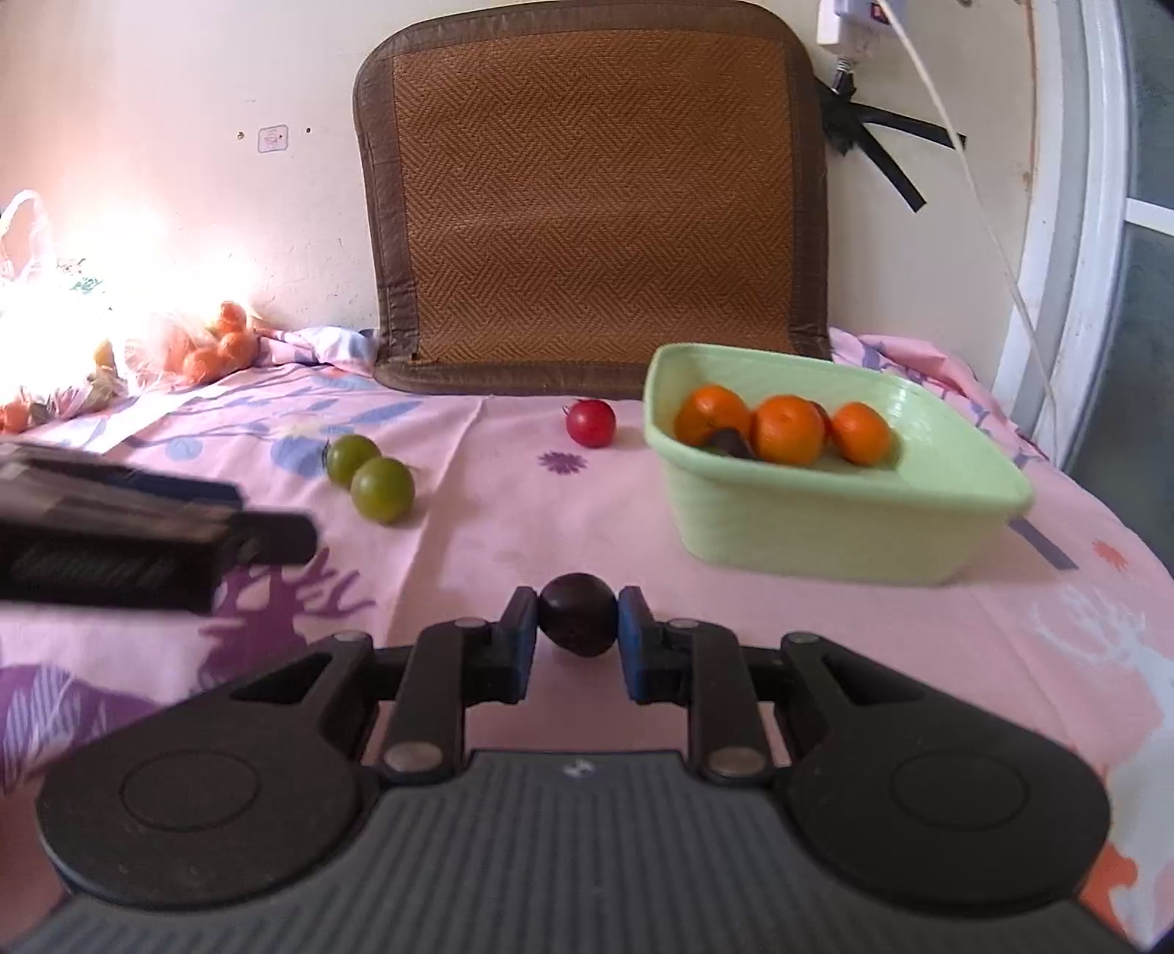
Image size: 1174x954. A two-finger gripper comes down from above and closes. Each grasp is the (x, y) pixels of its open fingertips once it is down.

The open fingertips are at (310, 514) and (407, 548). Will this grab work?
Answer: No

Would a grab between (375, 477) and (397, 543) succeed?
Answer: No

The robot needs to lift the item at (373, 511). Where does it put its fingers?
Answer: [[340, 492], [435, 521]]

